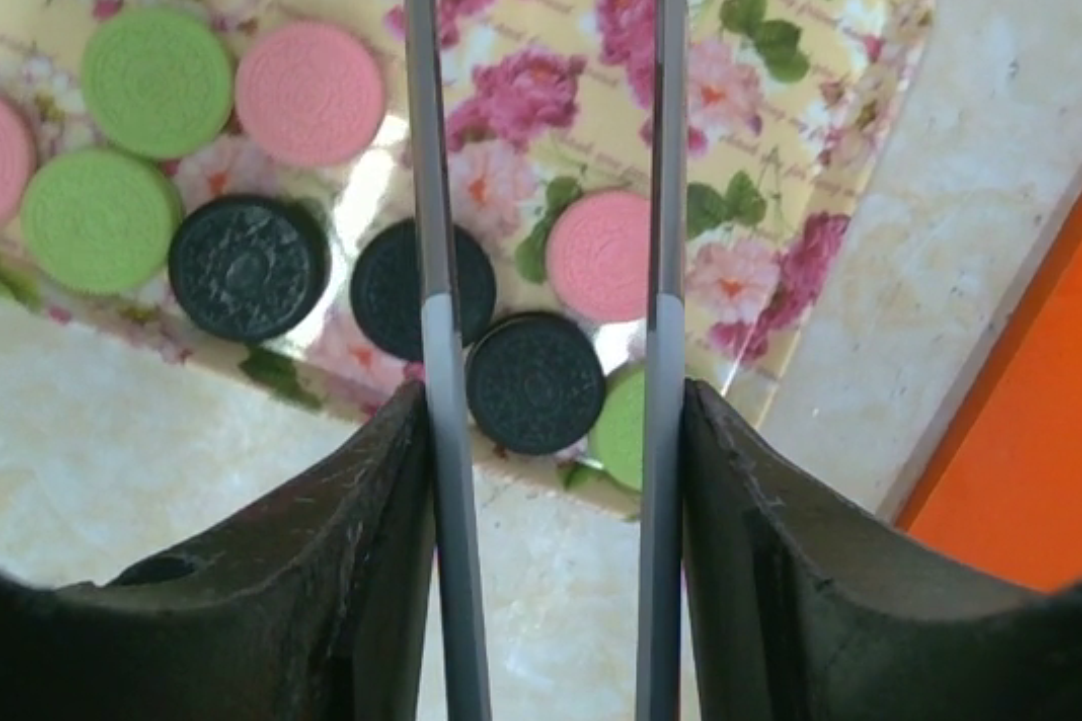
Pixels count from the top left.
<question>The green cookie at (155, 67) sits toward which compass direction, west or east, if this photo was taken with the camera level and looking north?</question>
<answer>west</answer>
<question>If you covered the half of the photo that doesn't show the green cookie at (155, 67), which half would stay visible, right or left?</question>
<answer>left</answer>
